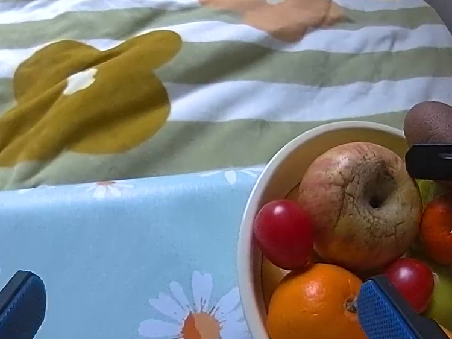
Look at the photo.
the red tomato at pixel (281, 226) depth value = 17.3 centimetres
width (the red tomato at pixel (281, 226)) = 2.8 centimetres
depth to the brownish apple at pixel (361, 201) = 16.9 centimetres
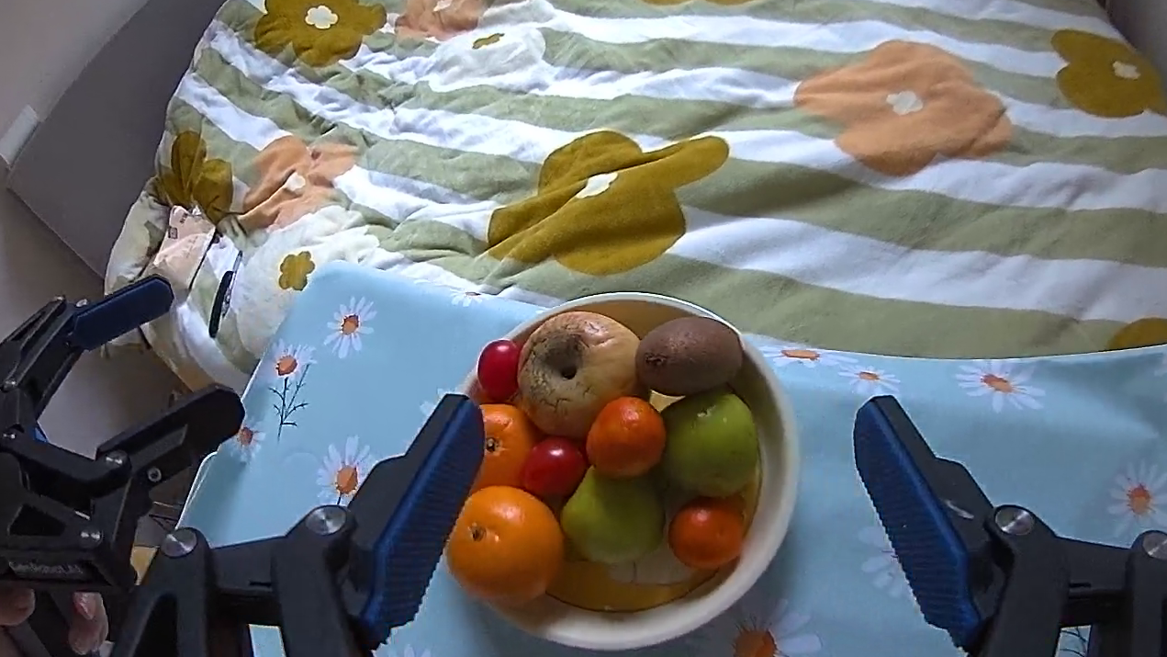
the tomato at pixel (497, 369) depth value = 30.3 centimetres
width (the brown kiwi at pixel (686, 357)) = 5.3 centimetres
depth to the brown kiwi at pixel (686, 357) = 26.6 centimetres
